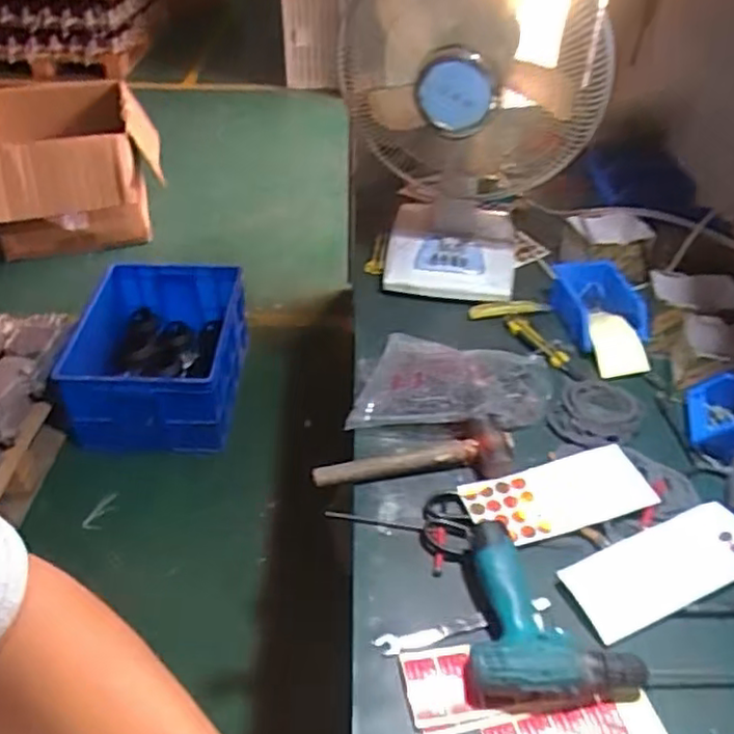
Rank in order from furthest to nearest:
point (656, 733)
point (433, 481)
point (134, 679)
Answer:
point (433, 481), point (656, 733), point (134, 679)

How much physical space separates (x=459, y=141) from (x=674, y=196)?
29.87 inches

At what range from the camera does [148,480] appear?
1864mm

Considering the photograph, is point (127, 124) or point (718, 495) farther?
point (127, 124)

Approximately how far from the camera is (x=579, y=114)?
105.3 cm

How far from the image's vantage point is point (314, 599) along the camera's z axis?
1567mm

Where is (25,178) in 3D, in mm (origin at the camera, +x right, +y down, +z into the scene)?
(-1196, -662, 2412)

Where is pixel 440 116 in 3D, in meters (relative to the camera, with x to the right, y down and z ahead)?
(0.112, -0.381, 1.053)

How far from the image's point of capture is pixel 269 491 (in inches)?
69.72

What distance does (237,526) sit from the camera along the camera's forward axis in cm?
172.6

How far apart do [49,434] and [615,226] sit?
1544mm

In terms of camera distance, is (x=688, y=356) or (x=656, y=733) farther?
(x=688, y=356)

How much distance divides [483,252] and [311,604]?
870mm

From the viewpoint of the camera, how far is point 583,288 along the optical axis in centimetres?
125.9

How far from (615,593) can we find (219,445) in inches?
51.60

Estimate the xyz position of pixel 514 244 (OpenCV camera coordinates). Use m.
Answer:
(0.291, -0.242, 1.363)

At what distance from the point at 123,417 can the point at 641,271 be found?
1345mm

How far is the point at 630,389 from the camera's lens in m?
1.144

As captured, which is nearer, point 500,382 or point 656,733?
point 656,733

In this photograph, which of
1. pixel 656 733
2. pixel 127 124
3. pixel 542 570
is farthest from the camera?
pixel 127 124

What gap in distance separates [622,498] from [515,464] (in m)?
0.145

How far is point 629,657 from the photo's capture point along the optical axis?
29.01 inches

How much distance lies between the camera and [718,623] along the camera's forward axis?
800mm
